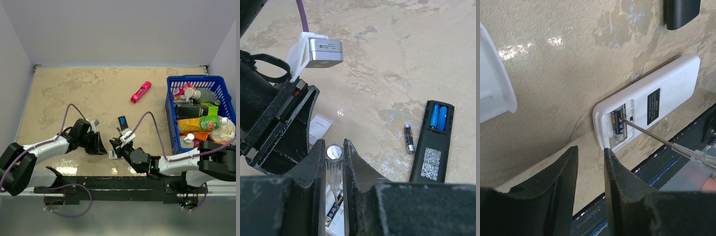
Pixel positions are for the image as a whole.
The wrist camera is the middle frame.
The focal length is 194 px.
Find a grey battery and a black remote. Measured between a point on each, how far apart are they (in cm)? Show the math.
Grey battery: pixel (409, 138), depth ≈ 27.1 cm
Black remote: pixel (431, 157), depth ≈ 24.6 cm
Offset in the image plane ≈ 2.9 cm
Depth offset = 27.1 − 24.6 = 2.5 cm
Straight-line distance = √(offset in the image plane² + depth offset²) = √(2.9² + 2.5²) = 3.8 cm
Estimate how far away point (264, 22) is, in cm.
50.7
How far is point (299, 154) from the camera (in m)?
0.21
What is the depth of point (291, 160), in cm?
20.3
